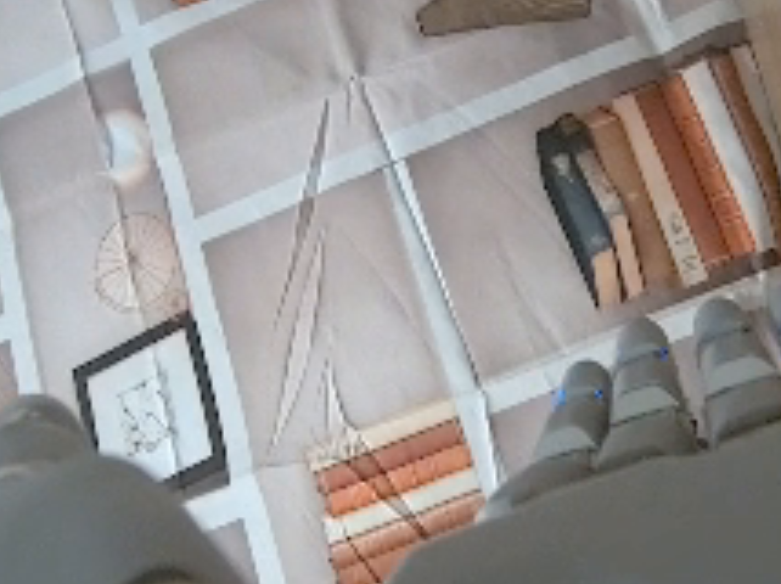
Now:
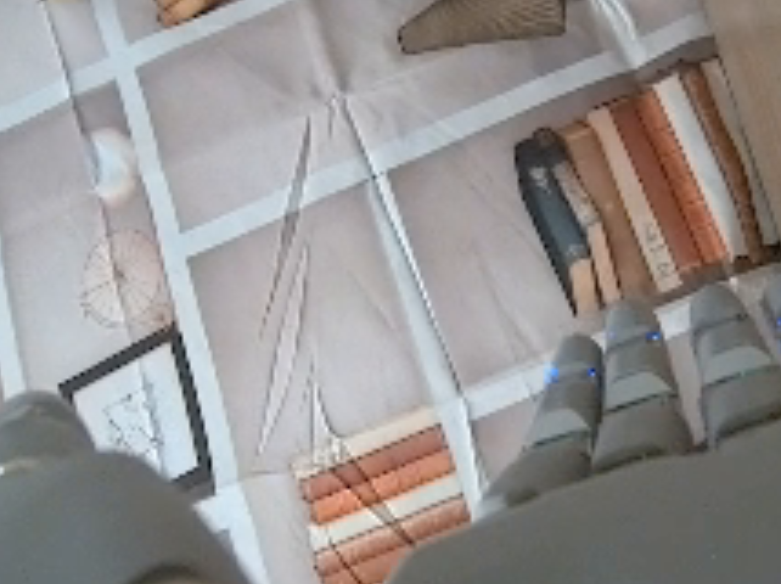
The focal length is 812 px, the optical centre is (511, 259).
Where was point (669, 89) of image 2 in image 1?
[697, 76]
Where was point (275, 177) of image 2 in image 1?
[292, 161]
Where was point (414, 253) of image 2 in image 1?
[432, 242]
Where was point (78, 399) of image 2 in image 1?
[91, 385]
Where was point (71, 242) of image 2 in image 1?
[84, 225]
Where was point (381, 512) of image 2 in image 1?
[397, 506]
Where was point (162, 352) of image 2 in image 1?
[176, 338]
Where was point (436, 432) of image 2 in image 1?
[454, 425]
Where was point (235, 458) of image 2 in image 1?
[250, 447]
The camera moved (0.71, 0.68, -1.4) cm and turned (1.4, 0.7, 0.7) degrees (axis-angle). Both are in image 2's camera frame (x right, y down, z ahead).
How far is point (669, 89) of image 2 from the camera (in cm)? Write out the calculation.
In image 1: (697, 76)
Lens distortion: small, but non-square pixels can throw off triangulation
Depth: about 55.8 cm
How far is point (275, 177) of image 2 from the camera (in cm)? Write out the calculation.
In image 1: (292, 161)
Lens distortion: small, but non-square pixels can throw off triangulation
Depth: about 58.9 cm
